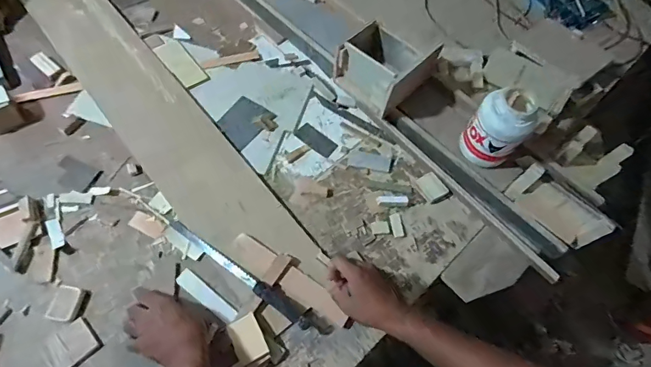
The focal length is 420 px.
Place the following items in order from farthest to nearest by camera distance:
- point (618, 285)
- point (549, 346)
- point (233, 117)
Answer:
point (618, 285) > point (549, 346) > point (233, 117)

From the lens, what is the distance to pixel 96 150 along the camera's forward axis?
807mm

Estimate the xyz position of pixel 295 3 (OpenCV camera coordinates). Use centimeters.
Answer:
(-7.3, -43.4, 100.0)

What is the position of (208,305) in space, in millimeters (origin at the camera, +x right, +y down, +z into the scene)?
(-193, 200, 685)

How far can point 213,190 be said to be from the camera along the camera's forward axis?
769mm

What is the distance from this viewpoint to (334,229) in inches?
30.10

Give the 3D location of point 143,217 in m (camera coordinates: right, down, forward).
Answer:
(-0.331, 0.062, 0.756)

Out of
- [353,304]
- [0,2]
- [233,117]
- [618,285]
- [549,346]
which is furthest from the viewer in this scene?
[618,285]

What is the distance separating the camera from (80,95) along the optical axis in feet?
2.833

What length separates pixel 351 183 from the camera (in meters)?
0.813

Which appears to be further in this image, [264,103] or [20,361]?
[264,103]

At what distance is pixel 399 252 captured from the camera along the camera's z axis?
0.752 m

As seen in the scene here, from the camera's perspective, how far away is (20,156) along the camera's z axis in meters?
0.789

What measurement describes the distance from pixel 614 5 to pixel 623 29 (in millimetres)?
82

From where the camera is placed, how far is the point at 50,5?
951 mm

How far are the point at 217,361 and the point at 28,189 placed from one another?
0.467m

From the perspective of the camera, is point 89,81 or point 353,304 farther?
point 89,81

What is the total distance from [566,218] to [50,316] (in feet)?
2.878

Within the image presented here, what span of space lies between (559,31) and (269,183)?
827 millimetres

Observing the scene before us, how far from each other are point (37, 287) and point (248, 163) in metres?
0.410

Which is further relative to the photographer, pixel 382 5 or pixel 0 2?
pixel 382 5

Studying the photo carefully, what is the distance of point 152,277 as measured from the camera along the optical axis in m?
0.704

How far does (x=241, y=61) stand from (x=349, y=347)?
2.091ft
